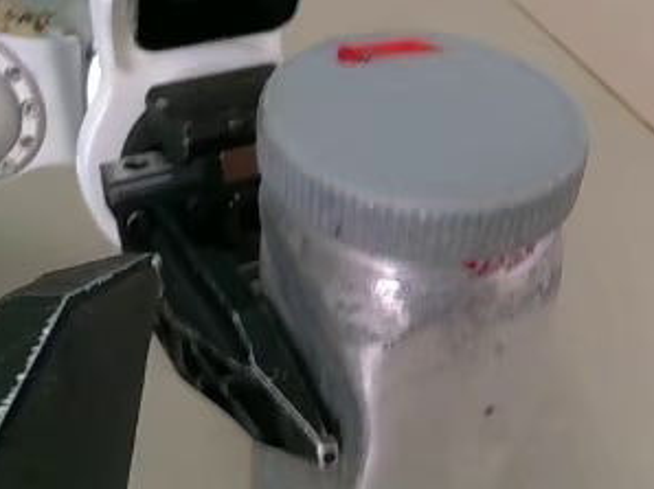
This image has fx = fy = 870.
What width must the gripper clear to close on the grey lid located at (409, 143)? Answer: Somewhere near 4.9 cm.
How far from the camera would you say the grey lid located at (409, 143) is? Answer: Depth: 12.6 cm.
